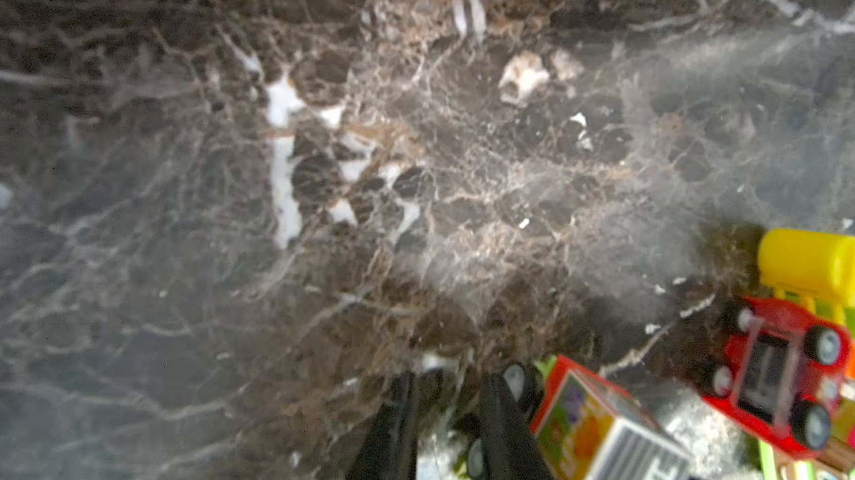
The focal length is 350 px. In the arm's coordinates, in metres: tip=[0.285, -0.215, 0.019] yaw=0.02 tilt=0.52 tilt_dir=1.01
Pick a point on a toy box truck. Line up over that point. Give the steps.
Toy box truck: pixel (605, 445)
Spot straight below the gripper: (444, 377)
Offset right in the picture ≈ 0.024 m
Offset up in the picture ≈ 0.003 m
Picture right, in the arm's axes = (cos(yaw), sin(yaw)) = (cos(0.02), sin(0.02)) = (1.000, 0.020)
Picture up, in the arm's axes = (-sin(yaw), cos(yaw)) = (-0.020, 1.000)
Move = offset right * picture right + offset up * picture up = 0.024 * (1.000, 0.020) + 0.003 * (-0.020, 1.000) = (0.024, 0.003) m
New position = tip + move = (0.285, -0.215) + (0.024, 0.003) = (0.309, -0.212) m
Distance to move = sqrt(0.024^2 + 0.003^2) = 0.024 m
Already lined up (within 0.02 m)? 0.024 >= 0.02, so no
